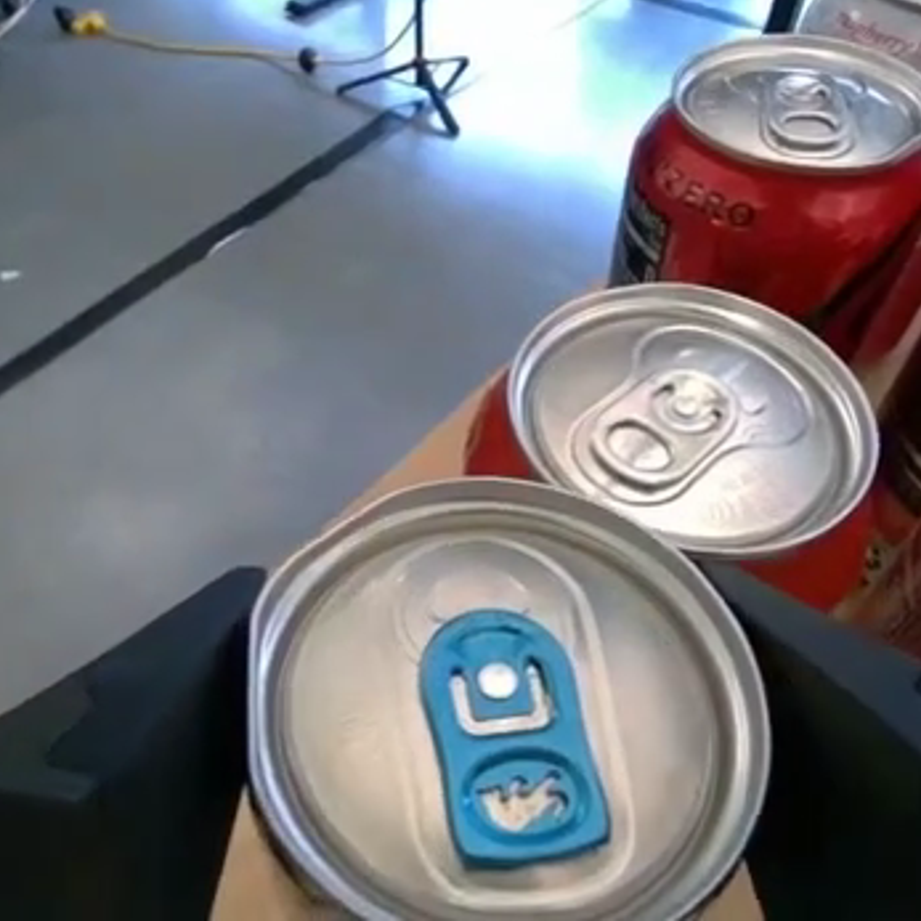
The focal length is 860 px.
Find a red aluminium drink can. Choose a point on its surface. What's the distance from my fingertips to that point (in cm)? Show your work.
Where the fingertips would meet: at (451, 603), depth ≈ 11.0 cm
Red aluminium drink can: at (672, 404), depth ≈ 12.9 cm
Ahead = object depth - fingertip depth = 12.9 - 11.0 = 1.9 cm
Right of the fingertips ≈ 3.5 cm
Down from the fingertips ≈ -2.6 cm
Straight-line distance = sqrt(ahead^2 + right^2 + down^2) = sqrt(1.9^2 + 3.5^2 + (-2.6)^2) = 4.8 cm
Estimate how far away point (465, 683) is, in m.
0.085
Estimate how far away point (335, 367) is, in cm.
174.2
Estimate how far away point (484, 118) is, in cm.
234.2
